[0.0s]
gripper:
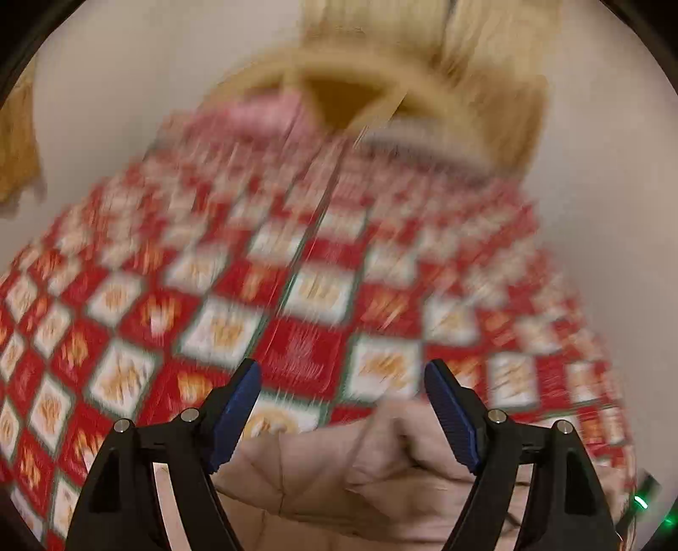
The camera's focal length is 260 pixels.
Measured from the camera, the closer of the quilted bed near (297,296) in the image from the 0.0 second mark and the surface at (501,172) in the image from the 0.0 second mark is the quilted bed near (297,296) in the image from the 0.0 second mark.
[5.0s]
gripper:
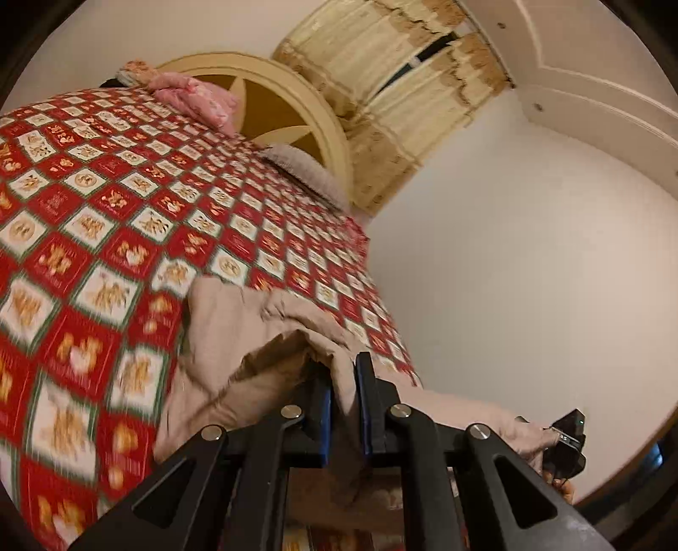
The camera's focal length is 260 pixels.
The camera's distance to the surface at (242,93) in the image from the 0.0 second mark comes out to 105.1 cm.
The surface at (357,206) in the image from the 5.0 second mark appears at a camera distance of 195.9 cm.
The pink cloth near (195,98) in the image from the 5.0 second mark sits 83.0 cm from the camera.
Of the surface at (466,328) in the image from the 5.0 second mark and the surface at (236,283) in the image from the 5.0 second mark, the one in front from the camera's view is the surface at (236,283) in the image from the 5.0 second mark.
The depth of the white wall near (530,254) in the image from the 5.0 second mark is 135.5 cm.
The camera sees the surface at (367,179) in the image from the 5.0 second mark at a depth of 184.0 cm.
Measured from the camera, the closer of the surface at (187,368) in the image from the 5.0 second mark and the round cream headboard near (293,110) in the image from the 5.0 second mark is the surface at (187,368) in the image from the 5.0 second mark.
